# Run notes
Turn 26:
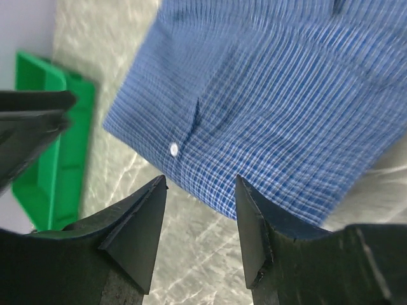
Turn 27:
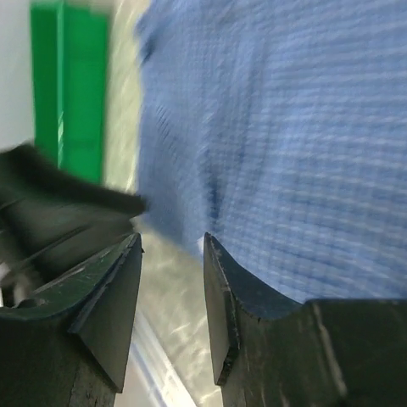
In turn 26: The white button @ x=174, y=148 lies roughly 4.3 in from the fingertips.
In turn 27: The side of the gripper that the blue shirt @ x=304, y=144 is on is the right.
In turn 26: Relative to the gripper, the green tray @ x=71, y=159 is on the left.
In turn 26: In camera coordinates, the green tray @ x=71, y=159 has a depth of 19.5 in.
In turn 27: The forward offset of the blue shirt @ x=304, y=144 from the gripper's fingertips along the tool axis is 2.3 in.
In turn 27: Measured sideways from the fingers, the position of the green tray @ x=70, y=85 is 5.7 in left.
